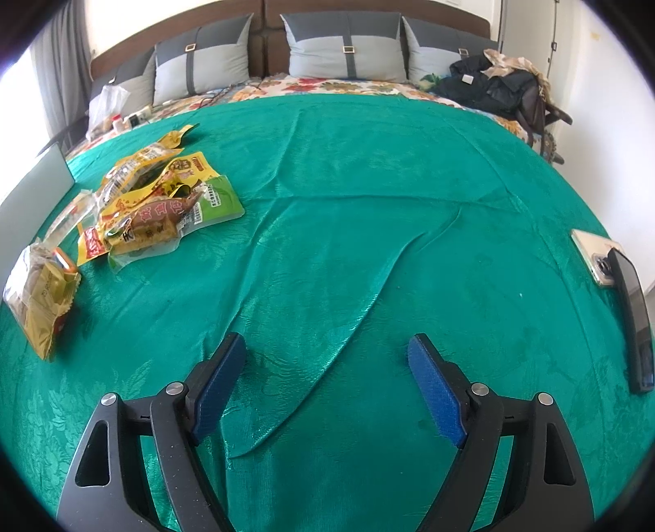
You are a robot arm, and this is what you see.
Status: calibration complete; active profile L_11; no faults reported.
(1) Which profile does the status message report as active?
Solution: The active profile is L_11.
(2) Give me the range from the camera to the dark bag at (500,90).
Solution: Roughly 67.6 centimeters
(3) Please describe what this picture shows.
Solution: Two dark gripper arms with blue pads extend over a surface covered in green cloth, with food packets to the left, phone-like devices to the right and a bed with grey cushions behind.
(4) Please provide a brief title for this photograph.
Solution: Gripper Arms Above a Green Cloth
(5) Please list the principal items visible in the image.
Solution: Food packets, green cloth, gripper arms, phone-like devices, cushions, dark bag or garment, curtain
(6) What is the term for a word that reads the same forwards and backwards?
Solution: Such a word is called a palindrome.
